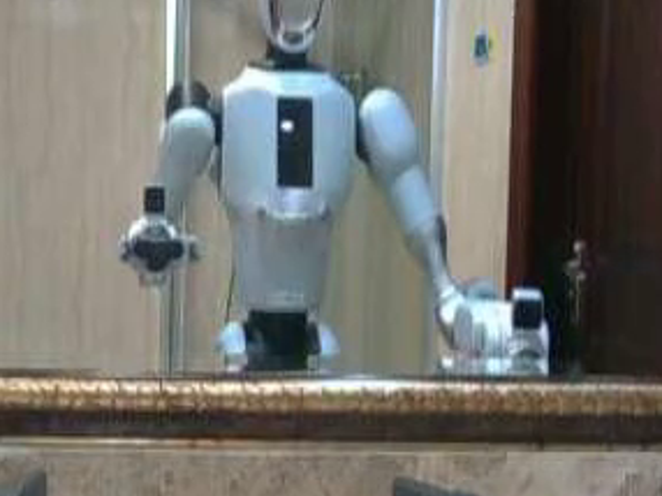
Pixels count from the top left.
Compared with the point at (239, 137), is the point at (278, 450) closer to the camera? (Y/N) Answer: Y
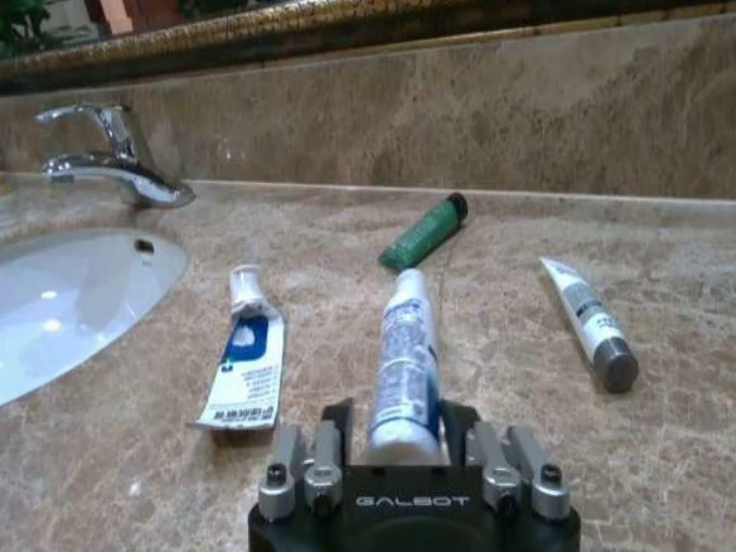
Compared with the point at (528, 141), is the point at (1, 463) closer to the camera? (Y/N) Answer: Y
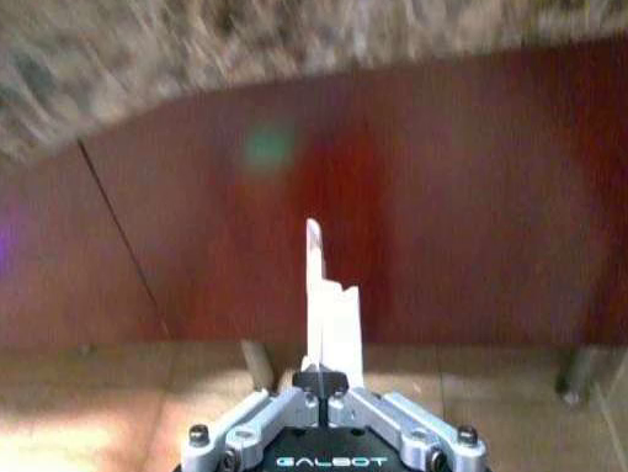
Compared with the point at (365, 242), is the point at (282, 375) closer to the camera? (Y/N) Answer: N
